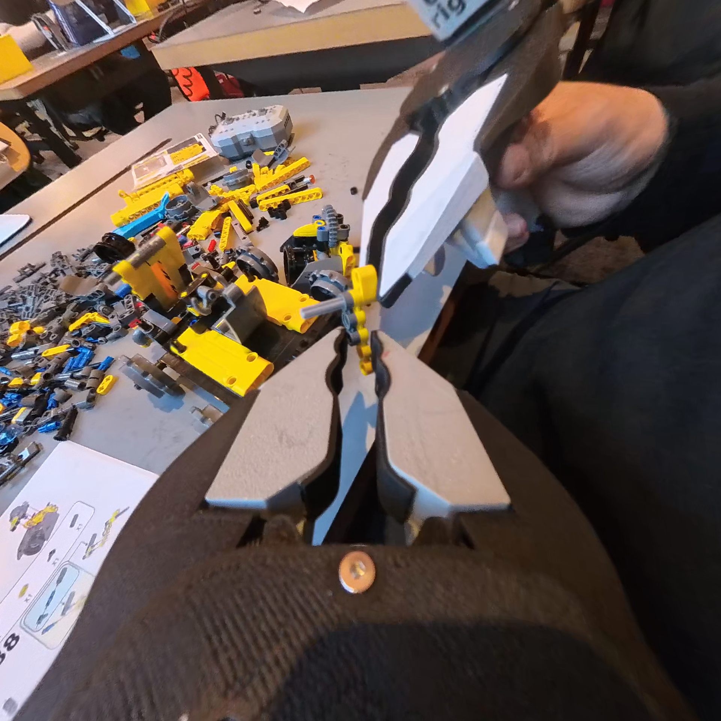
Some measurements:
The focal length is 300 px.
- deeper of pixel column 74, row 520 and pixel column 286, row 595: pixel column 74, row 520
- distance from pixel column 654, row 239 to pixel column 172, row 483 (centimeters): 31
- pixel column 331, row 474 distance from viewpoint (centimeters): 7
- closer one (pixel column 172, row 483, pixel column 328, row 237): pixel column 172, row 483
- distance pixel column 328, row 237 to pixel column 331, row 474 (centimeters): 19
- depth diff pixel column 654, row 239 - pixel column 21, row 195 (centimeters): -120
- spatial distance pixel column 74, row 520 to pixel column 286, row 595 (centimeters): 22
